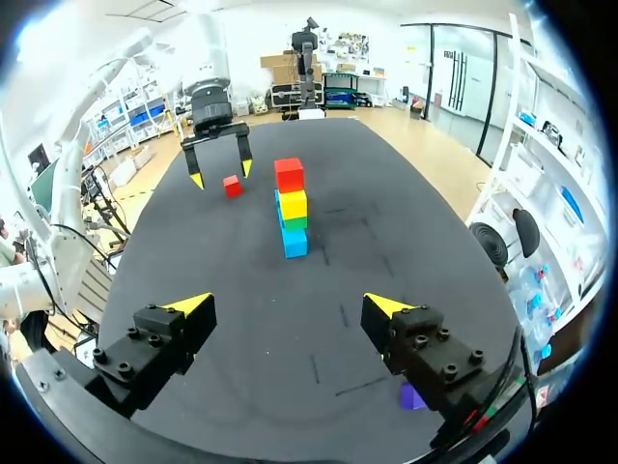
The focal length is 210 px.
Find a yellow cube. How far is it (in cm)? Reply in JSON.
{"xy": [293, 202], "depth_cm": 23.4}
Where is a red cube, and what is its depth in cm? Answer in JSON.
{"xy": [288, 169], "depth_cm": 22.0}
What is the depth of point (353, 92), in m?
3.360
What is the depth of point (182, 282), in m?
0.258
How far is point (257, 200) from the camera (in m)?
0.377
